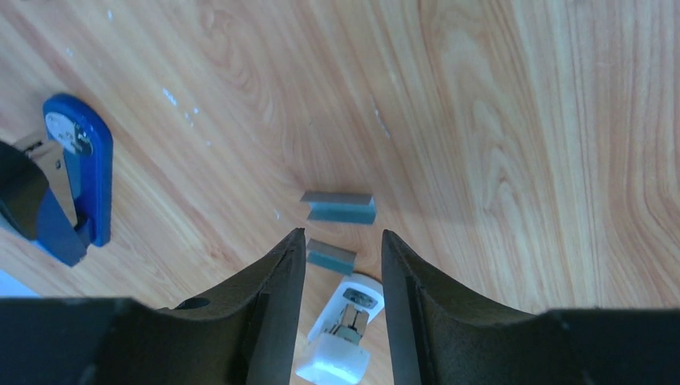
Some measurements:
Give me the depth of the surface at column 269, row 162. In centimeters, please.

~17.1 cm.

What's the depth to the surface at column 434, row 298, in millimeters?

~78 mm.

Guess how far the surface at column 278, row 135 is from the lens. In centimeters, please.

~15.8 cm.

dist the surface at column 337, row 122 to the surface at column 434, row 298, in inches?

~3.5 in.

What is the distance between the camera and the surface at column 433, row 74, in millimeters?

~118 mm.

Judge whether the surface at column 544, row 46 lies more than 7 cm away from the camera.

Yes.

